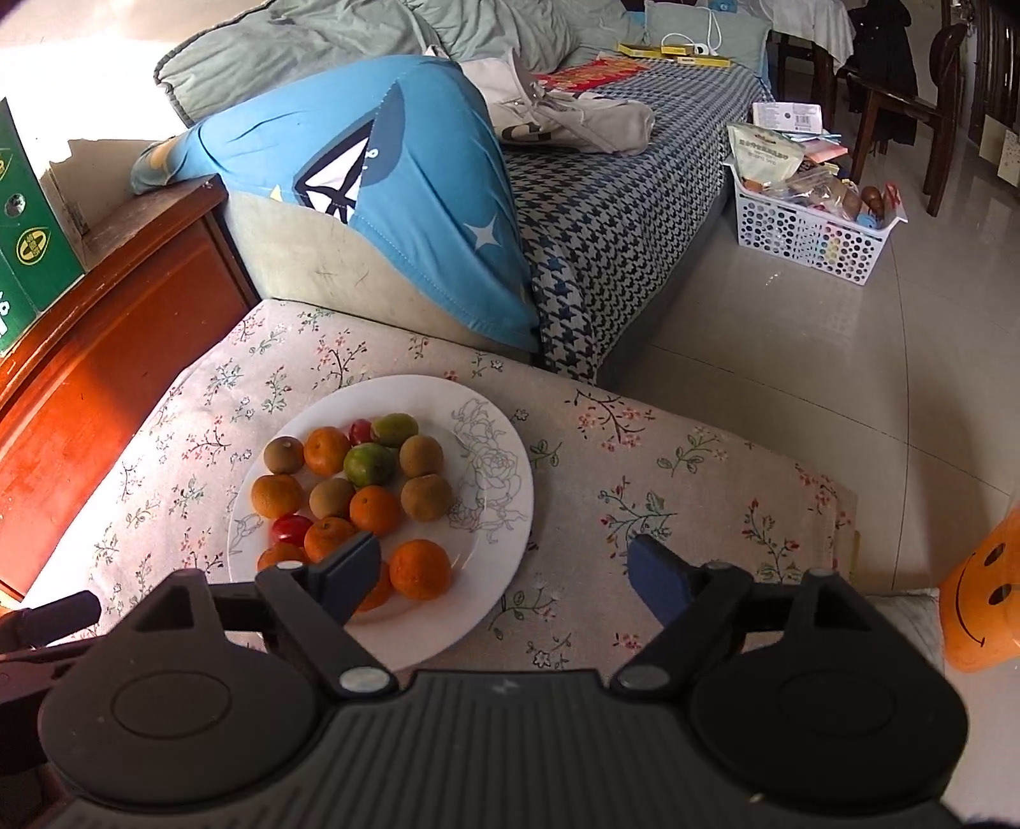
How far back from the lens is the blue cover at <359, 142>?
25.5 centimeters
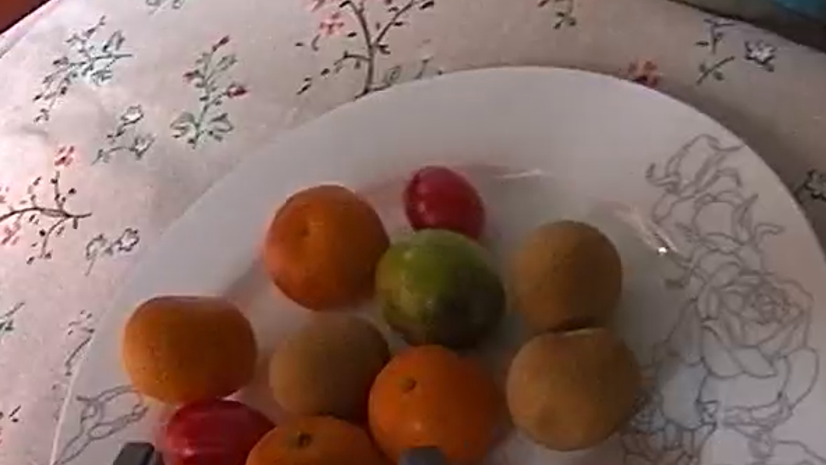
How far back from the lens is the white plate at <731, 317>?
21.6 centimeters
